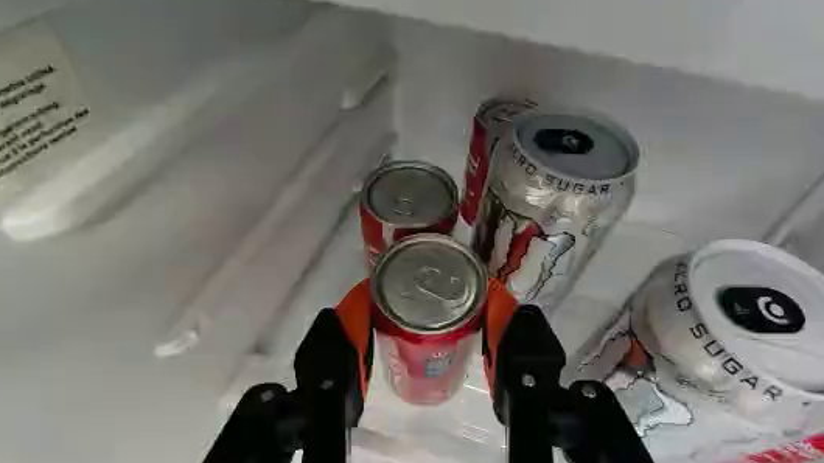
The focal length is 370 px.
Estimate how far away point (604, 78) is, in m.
0.30
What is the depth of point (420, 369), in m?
0.18
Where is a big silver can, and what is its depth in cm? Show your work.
Location: (560, 185)
Edge pixels: (487, 186), (613, 225)
Size in pixels = sqrt((613 - 487)^2 + (225 - 186)^2) = 132 px
Physical size: about 5.9 cm
Distance = focal length * physical size / size in pixels = 370 * 5.9 / 132 = 16.5 cm
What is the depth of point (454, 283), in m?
0.17
